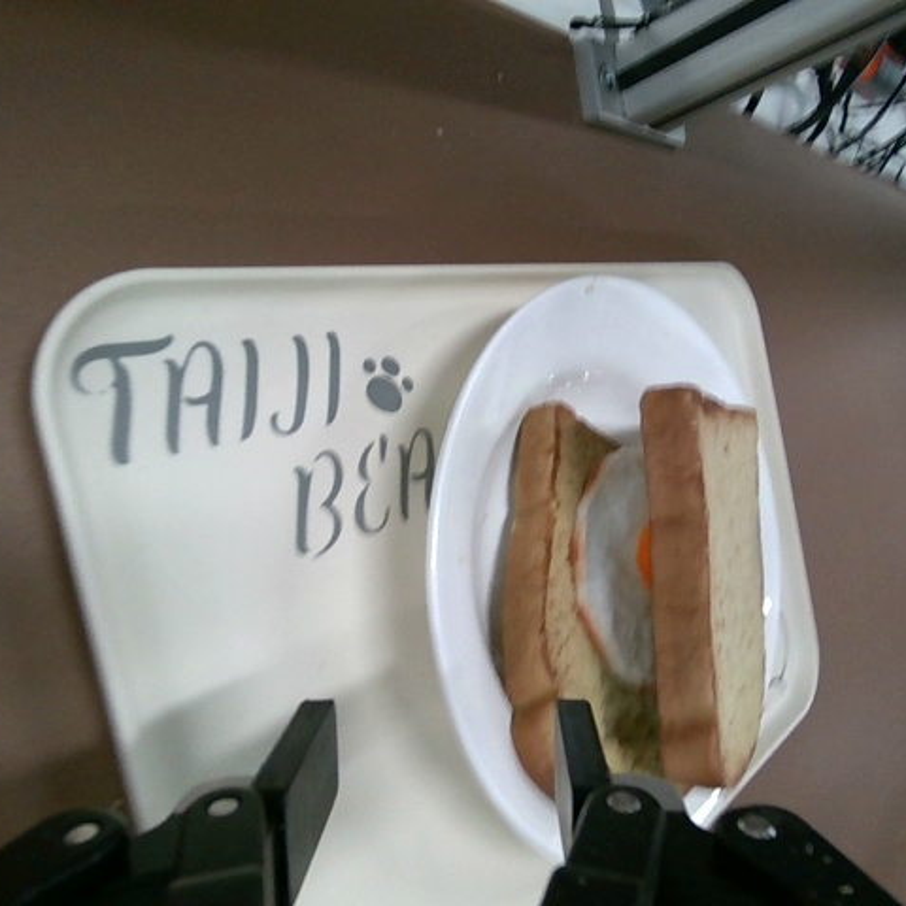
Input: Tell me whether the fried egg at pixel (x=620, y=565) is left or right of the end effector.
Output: Right.
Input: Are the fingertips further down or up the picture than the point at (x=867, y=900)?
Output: Up.
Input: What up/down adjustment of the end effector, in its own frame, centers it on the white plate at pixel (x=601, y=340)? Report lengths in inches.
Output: Up: 3.9 inches.
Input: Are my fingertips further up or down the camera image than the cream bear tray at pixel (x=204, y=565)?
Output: Down.
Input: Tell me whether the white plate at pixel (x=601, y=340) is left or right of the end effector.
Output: Right.
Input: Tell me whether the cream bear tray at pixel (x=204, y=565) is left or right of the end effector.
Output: Left.
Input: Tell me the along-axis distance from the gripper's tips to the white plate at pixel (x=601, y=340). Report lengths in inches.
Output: 6.0 inches.
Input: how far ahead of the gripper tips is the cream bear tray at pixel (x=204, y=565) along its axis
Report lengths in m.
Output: 0.037 meters.
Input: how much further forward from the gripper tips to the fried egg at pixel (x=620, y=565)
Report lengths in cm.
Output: 9.8 centimeters.
